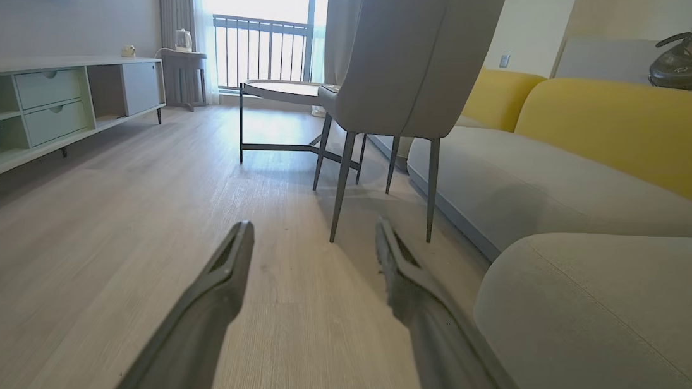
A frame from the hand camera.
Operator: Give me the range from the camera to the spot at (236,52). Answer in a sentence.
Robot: From where the picture was taken, the spot at (236,52) is about 11.4 ft away.
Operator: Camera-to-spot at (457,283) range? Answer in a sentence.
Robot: In camera coordinates, the spot at (457,283) has a depth of 3.3 ft.
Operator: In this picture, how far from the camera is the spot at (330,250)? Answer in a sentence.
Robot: The distance from the camera to the spot at (330,250) is 3.5 ft.
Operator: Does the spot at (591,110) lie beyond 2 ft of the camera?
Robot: Yes
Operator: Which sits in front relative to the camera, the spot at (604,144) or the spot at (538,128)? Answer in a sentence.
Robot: Between the spot at (604,144) and the spot at (538,128), the lens is nearest to the spot at (604,144).
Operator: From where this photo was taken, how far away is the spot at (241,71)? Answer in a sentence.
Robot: The estimated depth of the spot at (241,71) from the camera is 11.7 ft.
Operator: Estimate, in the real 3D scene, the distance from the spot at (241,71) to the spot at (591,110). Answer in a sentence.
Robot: The estimated distance from the spot at (591,110) to the spot at (241,71) is 11.0 ft.
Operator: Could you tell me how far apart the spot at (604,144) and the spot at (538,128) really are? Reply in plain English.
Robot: Straight-line distance, the spot at (604,144) to the spot at (538,128): 1.3 ft.
